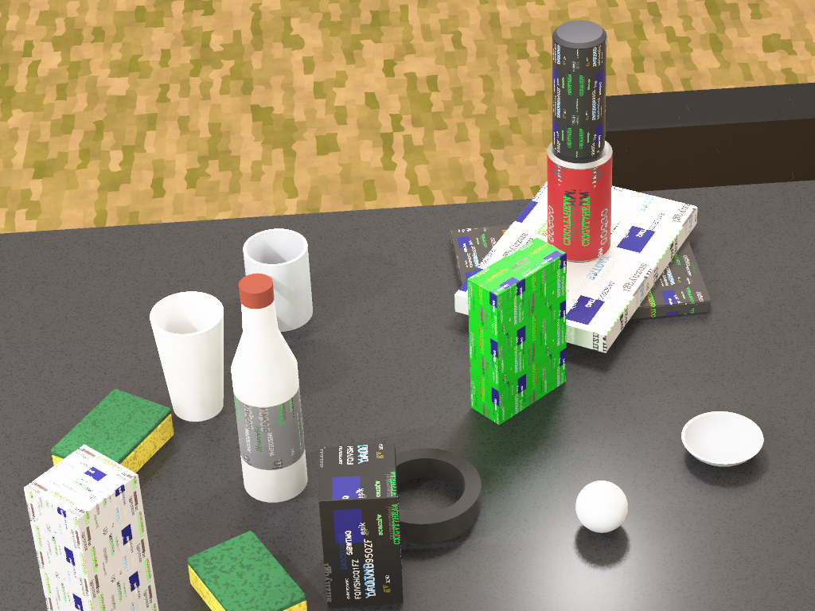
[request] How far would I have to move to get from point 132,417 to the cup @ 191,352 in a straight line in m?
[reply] 0.09 metres
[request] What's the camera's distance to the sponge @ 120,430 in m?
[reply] 2.05 metres
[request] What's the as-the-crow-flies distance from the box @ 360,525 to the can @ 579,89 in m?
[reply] 0.53 metres
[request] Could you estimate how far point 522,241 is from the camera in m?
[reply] 2.27 metres
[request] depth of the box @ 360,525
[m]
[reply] 1.84 metres
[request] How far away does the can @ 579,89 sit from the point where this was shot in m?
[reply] 2.11 metres
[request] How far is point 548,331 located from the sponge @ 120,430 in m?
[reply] 0.42 metres
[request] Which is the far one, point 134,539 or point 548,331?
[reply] point 548,331
